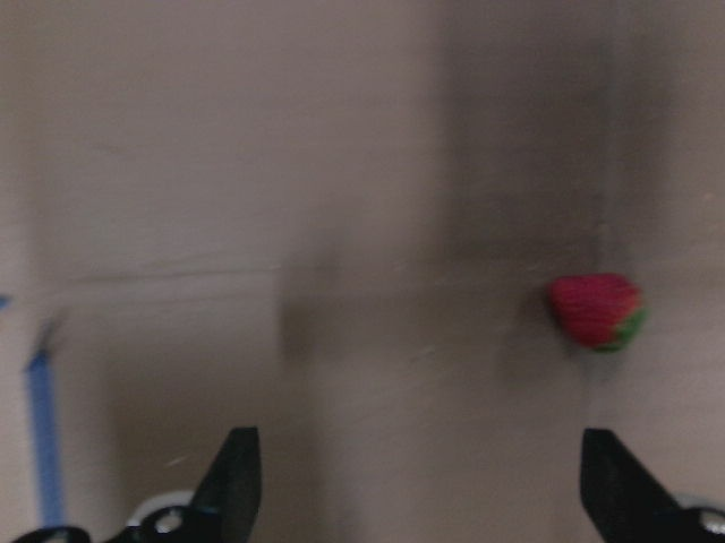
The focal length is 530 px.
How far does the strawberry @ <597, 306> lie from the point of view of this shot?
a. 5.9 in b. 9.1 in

b.

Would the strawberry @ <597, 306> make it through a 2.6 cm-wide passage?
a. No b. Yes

a.

